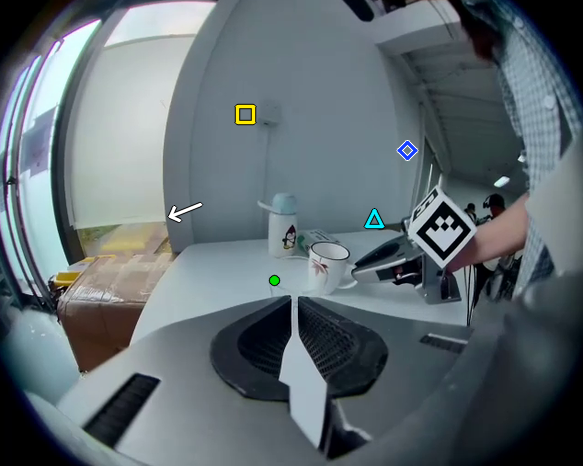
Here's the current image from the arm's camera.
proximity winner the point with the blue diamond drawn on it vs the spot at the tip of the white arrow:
spot at the tip of the white arrow
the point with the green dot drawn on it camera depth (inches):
12
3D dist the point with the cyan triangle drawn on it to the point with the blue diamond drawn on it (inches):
34
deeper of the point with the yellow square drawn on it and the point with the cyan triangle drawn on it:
point with the cyan triangle drawn on it
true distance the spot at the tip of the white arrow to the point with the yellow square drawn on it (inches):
18
